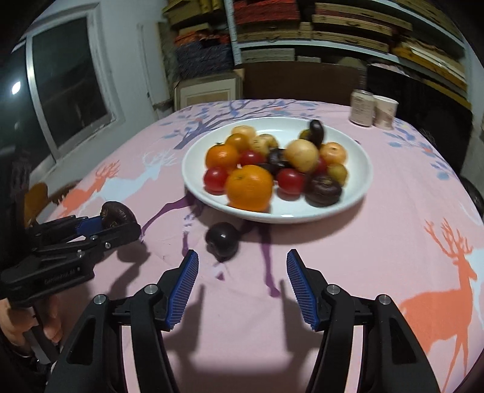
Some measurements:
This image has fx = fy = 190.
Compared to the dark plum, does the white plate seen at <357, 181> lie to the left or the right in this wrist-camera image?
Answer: Right.
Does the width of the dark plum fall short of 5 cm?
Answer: Yes.
